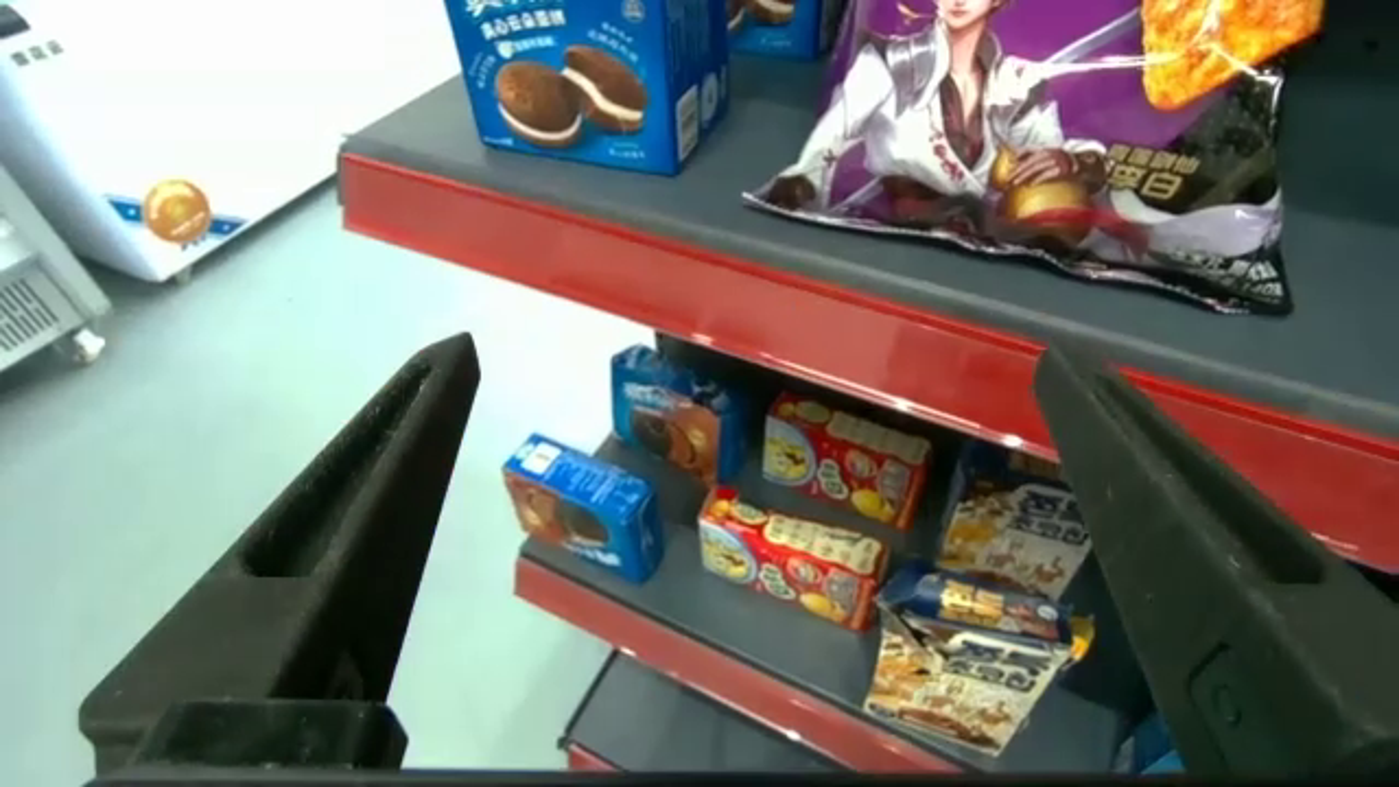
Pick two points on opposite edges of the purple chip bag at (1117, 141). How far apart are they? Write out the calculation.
True size ≈ 15.3 cm
Edge pixels: (830, 78), (1274, 176)
Apparent size = √((1274 − 830)² + (176 − 78)²) = 455 px
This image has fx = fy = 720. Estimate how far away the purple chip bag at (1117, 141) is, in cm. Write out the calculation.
Depth = focal length × true size ÷ apparent size = 720 × 15.3 ÷ 455 = 24.2 cm
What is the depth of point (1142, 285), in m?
0.272
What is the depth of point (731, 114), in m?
0.381
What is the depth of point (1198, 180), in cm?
23.8
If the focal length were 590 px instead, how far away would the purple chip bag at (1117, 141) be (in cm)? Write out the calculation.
Depth = focal length × true size ÷ apparent size = 590 × 15.3 ÷ 455 = 19.8 cm
